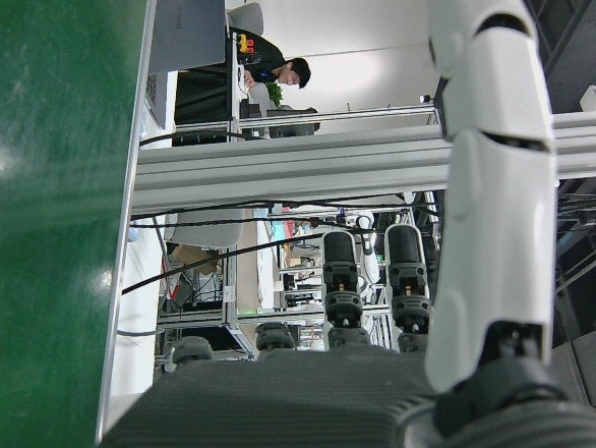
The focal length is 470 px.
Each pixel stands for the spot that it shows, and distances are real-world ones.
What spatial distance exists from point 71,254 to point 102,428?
0.093m

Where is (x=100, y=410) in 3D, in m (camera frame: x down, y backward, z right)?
(0.096, -0.242, -0.102)

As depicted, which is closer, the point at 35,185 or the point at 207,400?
the point at 207,400

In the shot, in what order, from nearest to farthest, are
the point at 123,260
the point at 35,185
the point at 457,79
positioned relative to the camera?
the point at 457,79, the point at 35,185, the point at 123,260

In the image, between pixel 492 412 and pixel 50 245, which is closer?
pixel 492 412

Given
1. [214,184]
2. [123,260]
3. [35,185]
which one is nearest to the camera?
[35,185]

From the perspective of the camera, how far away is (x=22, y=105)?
0.642 ft

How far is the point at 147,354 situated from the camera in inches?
41.74

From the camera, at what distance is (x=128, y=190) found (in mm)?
307

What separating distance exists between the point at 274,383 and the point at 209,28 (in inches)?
45.04

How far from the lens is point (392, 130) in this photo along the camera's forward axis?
47.1 centimetres

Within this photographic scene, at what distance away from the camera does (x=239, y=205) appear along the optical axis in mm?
475

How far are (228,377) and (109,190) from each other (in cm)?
21.5

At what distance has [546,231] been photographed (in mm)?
74

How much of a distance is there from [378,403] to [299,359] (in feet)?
0.072

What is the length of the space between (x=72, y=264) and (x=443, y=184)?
0.354m

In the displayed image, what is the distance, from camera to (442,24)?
0.095 m

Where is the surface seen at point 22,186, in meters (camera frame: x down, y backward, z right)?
(-0.015, -0.191, -0.112)

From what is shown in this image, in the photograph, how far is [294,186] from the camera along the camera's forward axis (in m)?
0.460

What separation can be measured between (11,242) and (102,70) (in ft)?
0.455

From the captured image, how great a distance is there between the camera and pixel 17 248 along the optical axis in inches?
7.26

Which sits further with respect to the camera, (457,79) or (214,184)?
(214,184)

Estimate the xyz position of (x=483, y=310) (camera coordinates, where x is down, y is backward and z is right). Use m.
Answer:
(0.013, -0.072, 0.028)
